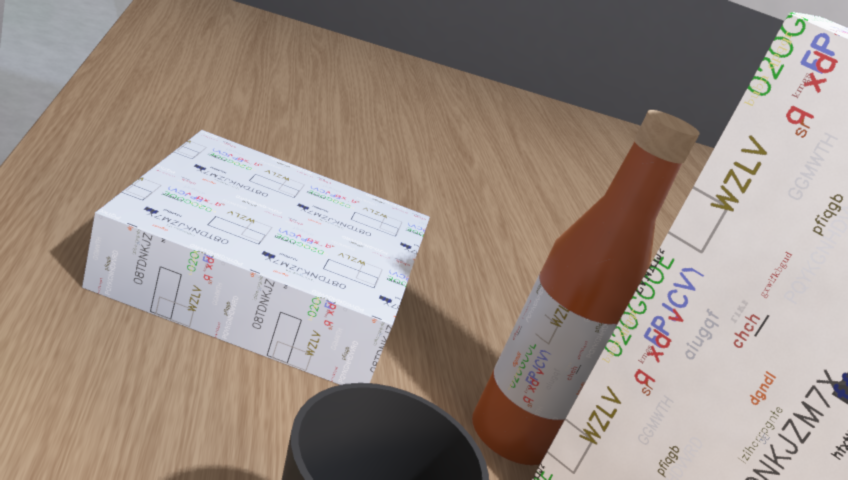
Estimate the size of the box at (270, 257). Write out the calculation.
Physical span ≈ 19.3 cm
Opposite edges: (113, 198), (398, 305)
Span in the image = √((398 - 113)² + (305 - 198)²) = 304 px
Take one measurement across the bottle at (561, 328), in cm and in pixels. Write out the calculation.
Physical span ≈ 23.4 cm
Opposite edges: (494, 450), (677, 118)
Span in the image = √((677 - 494)² + (450 - 118)²) = 379 px
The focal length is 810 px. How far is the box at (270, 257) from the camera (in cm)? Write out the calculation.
Distance from the camera = focal length · physical span / span in the image = 810 · 19.3 / 304 = 51.4 cm
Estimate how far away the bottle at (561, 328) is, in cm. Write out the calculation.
Distance from the camera = focal length · physical span / span in the image = 810 · 23.4 / 379 = 50.0 cm
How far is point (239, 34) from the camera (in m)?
1.068
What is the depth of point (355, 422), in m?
0.354
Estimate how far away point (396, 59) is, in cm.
121.5
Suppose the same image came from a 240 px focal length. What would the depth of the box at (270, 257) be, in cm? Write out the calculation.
Distance from the camera = focal length · physical span / span in the image = 240 · 19.3 / 304 = 15.2 cm
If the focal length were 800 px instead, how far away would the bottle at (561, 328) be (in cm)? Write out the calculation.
Distance from the camera = focal length · physical span / span in the image = 800 · 23.4 / 379 = 49.4 cm
